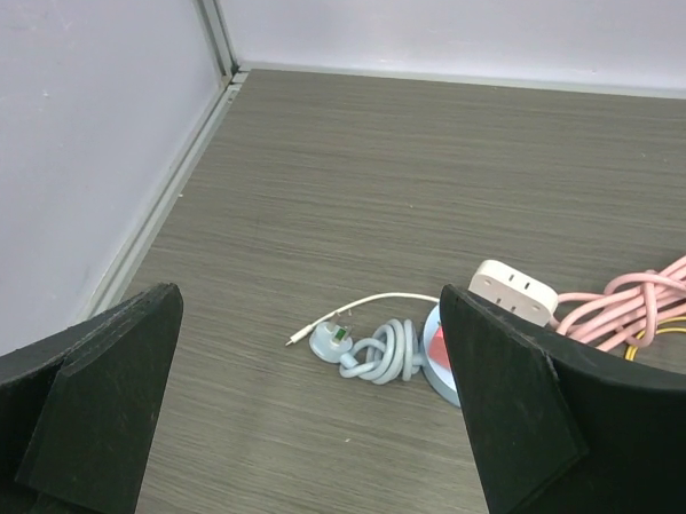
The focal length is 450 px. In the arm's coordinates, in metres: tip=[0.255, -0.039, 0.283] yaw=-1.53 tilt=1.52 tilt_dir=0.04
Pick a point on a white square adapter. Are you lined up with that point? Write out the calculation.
White square adapter: pixel (504, 285)
Where the gripper would land if lowered straight down: (346, 461)
Offset right in the picture: about 0.129 m
Offset up in the picture: about 0.104 m
Picture right, in the arm's axes = (cos(yaw), sin(yaw)) = (cos(-1.53), sin(-1.53)) = (0.041, -0.999)
Picture up, in the arm's axes = (-sin(yaw), cos(yaw)) = (0.999, 0.041)
Move = offset right * picture right + offset up * picture up = 0.129 * (0.041, -0.999) + 0.104 * (0.999, 0.041) = (0.109, -0.125) m
New position = tip + move = (0.255, -0.039) + (0.109, -0.125) = (0.364, -0.164) m
Length of the move = sqrt(0.109^2 + (-0.125)^2) = 0.166 m
Lined up (within 0.02 m)? 0.166 >= 0.02, so no
